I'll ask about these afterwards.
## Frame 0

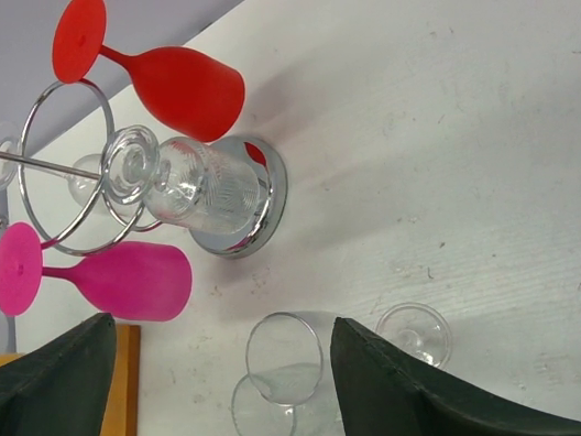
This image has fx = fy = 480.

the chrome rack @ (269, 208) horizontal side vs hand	right
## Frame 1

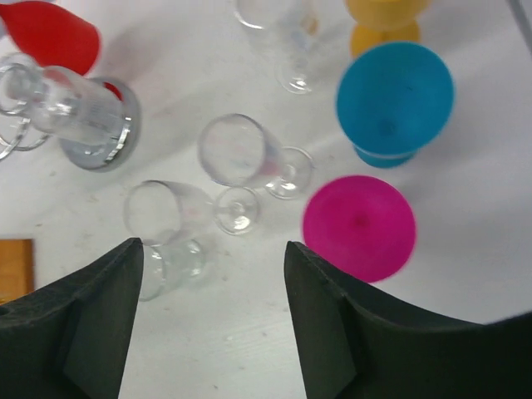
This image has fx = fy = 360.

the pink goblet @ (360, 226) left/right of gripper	right
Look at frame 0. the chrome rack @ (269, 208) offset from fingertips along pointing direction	0.306 m
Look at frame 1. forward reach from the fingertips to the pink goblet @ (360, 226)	0.082 m
